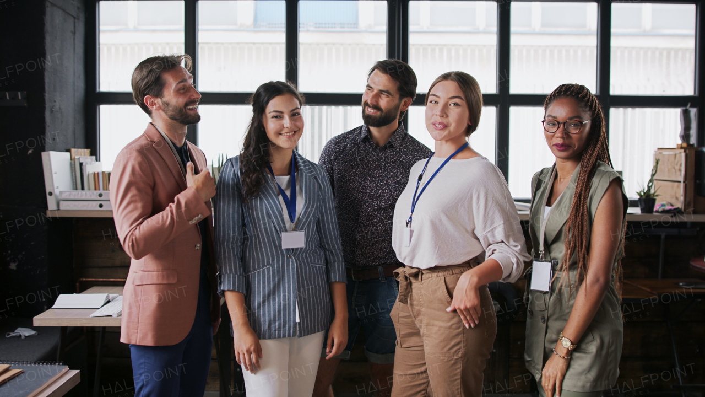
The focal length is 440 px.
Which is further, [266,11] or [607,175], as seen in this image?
[266,11]

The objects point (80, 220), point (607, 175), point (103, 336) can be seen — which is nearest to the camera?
point (607, 175)

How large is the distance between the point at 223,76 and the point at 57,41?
108 cm

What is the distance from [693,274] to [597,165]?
87.9 inches

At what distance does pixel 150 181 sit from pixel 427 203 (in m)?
0.97

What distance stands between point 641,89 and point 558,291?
2810 mm

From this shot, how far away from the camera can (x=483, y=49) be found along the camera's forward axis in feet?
11.4

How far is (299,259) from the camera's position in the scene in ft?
5.23

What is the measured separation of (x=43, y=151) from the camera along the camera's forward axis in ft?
9.27

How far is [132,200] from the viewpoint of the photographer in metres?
1.50

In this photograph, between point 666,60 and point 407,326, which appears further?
point 666,60

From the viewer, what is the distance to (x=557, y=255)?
58.7 inches

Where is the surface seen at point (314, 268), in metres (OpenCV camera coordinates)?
(-0.14, 0.26, 1.63)

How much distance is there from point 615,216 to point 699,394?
2.45 meters

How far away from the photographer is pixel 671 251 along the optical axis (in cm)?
299

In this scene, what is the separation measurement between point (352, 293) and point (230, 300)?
62 cm

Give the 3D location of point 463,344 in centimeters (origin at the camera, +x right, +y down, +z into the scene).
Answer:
(35, 47, 141)

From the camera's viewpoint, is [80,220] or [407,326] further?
[80,220]

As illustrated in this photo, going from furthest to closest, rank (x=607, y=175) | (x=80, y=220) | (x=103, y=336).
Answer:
(x=80, y=220) → (x=103, y=336) → (x=607, y=175)

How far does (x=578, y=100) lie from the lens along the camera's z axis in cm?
148

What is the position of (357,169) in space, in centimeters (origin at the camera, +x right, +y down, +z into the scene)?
(2, -13, 201)

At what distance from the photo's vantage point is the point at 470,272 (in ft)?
4.53

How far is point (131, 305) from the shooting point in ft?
5.15
